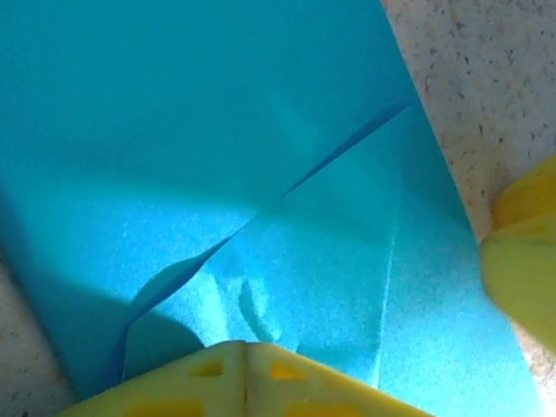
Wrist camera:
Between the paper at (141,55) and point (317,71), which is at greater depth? Point (317,71)
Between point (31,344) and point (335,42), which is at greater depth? Point (335,42)
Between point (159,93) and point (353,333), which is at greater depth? Point (353,333)
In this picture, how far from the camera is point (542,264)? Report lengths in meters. 0.107 metres
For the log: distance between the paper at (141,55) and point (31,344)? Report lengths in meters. 0.050 metres
